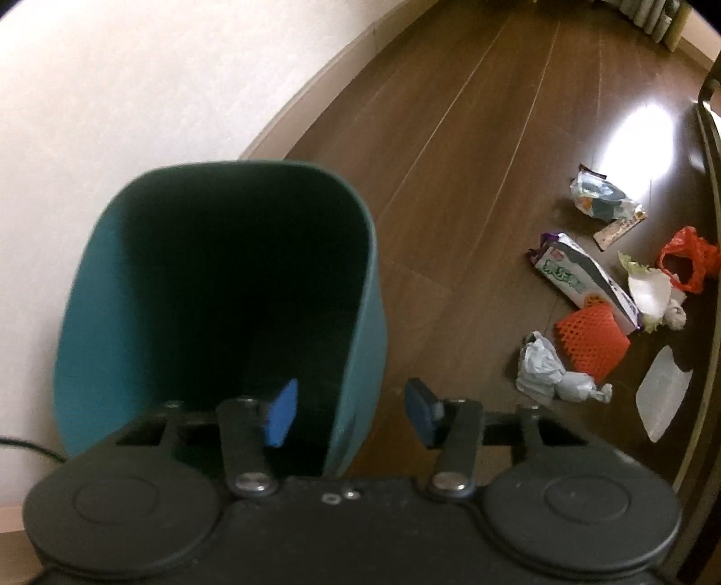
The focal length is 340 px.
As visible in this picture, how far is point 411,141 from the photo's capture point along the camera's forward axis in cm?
51.3

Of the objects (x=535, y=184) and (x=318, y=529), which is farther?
(x=535, y=184)

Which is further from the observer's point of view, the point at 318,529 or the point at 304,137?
the point at 304,137

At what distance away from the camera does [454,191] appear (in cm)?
48.4

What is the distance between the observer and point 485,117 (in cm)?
51.2

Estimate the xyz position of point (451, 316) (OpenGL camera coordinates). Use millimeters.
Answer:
(115, -7, -439)

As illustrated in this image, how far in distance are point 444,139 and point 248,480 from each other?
0.579m

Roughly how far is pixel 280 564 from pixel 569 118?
0.752 meters

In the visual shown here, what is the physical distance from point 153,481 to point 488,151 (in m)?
0.594

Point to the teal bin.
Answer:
[216, 288]

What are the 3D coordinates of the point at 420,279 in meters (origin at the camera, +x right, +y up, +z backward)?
(0.075, 0.043, -0.458)

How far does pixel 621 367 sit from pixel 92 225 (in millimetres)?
757

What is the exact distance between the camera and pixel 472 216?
1.547 feet

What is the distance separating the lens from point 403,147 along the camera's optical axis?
20.16 inches

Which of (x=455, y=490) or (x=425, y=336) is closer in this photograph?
(x=455, y=490)

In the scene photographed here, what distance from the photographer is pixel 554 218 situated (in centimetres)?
45.6

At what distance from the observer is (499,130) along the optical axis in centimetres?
50.2

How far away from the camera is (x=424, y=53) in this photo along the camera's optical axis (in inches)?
22.51
